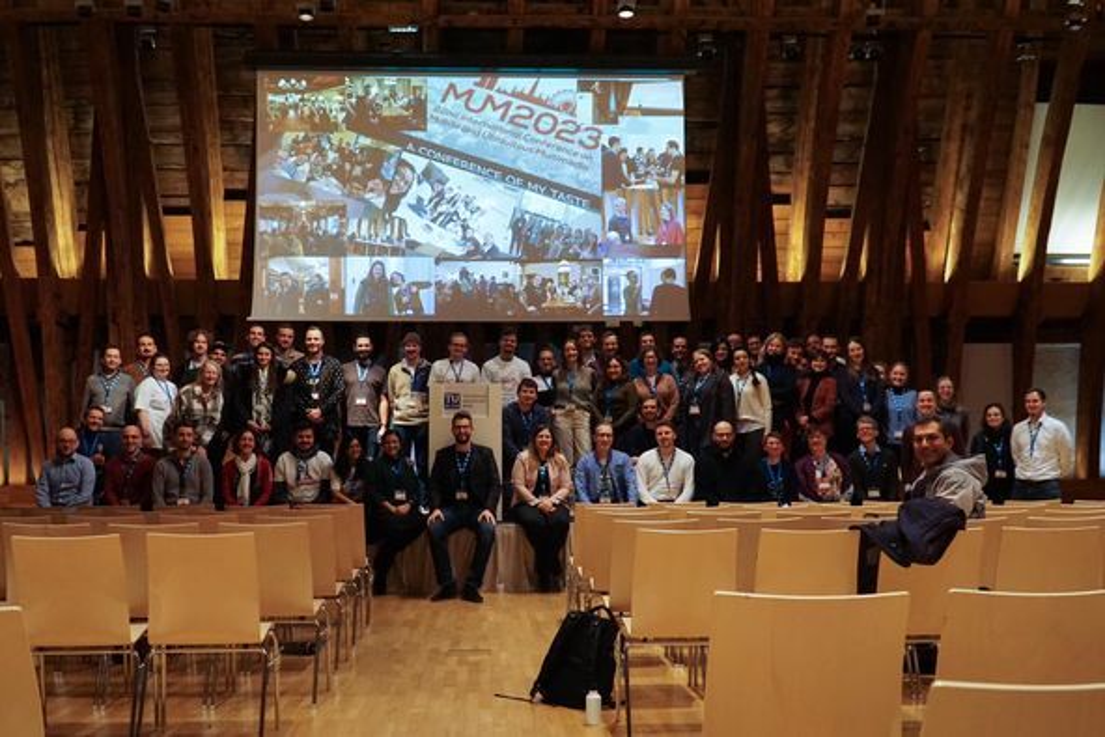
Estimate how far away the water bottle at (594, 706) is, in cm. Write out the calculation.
Edges: (593, 690), (593, 727)
Physical size: about 14.3 cm
Size in the image = 727 - 690 = 37 px
Focal length: about 1230 px
Depth = focal length * physical size / size in the image = 1230 * 14.3 / 37 = 475.4 cm
